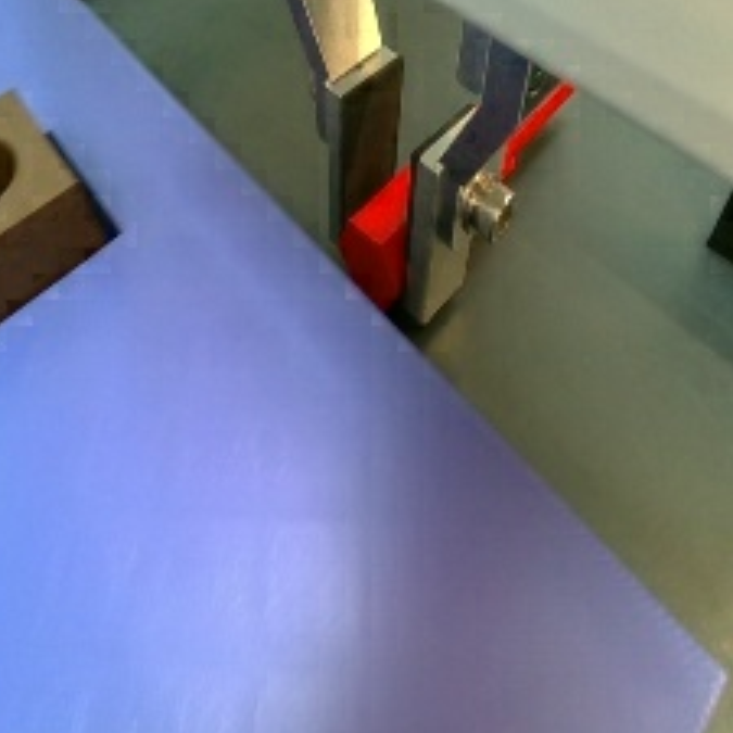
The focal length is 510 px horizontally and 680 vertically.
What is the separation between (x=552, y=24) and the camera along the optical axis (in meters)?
0.061

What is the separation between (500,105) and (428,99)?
112 millimetres

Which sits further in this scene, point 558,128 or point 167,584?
point 558,128

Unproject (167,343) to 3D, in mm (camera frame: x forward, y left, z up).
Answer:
(79, 31, 3)

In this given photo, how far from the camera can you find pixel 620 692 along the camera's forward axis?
56 mm

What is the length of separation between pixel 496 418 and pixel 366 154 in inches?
2.51

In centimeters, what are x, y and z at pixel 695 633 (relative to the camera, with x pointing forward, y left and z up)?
(10.9, -7.0, -4.3)

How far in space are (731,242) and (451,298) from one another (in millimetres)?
85

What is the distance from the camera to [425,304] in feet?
0.444

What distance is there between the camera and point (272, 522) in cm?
6.6

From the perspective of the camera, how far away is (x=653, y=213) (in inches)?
6.52

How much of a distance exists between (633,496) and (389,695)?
91 mm

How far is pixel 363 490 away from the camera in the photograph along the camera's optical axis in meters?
0.067

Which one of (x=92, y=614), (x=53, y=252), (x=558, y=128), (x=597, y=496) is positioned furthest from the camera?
(x=558, y=128)

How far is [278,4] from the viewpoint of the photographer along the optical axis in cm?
23.6

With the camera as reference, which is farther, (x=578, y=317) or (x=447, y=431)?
(x=578, y=317)

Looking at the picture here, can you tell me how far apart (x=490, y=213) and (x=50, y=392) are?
8.9cm

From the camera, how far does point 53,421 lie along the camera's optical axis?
7.3cm

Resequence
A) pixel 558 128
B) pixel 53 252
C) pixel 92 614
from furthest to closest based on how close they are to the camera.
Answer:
pixel 558 128
pixel 53 252
pixel 92 614

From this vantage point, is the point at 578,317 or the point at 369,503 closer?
the point at 369,503

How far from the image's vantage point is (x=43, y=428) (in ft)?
0.239

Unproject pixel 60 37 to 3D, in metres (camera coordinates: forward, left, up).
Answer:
(0.122, 0.075, 0.061)

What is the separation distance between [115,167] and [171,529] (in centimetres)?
6.1
